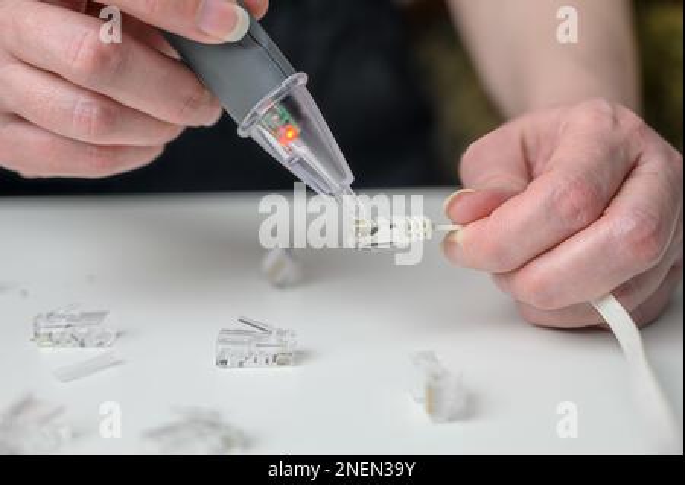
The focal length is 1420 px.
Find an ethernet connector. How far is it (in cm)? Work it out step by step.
Pixel: (195, 435)
Edge pixels: (143, 437), (242, 435)
Apparent size = √((242 - 143)² + (437 - 435)²) = 99 px
Actual size ≈ 2.2 cm
Depth = focal length · actual size / apparent size = 1420 · 2.2 / 99 = 31.6 cm
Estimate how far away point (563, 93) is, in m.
0.43
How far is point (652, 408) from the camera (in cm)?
32.4
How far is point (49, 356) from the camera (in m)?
0.36
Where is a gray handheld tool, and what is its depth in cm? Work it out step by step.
Pixel: (271, 105)
Edge pixels: (174, 35), (352, 193)
Apparent size = √((352 - 174)² + (193 - 35)²) = 238 px
Actual size ≈ 6.0 cm
Depth = focal length · actual size / apparent size = 1420 · 6.0 / 238 = 35.8 cm
